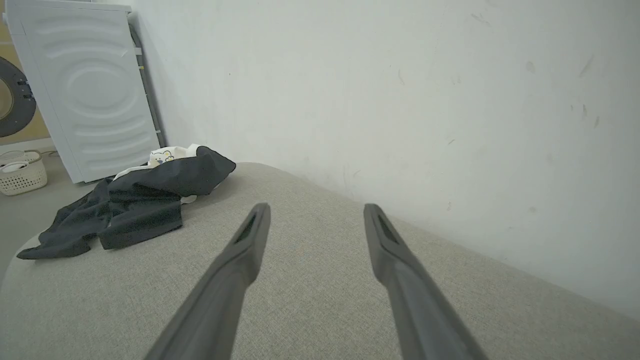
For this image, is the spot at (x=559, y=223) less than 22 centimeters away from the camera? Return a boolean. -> False
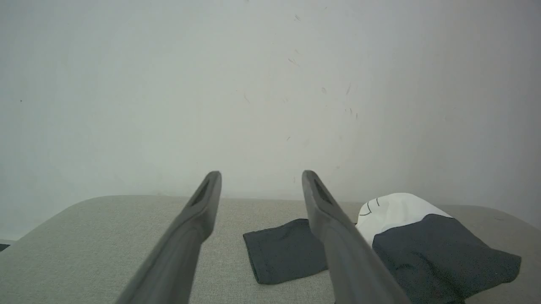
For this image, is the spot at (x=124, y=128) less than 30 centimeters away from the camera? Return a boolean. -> False
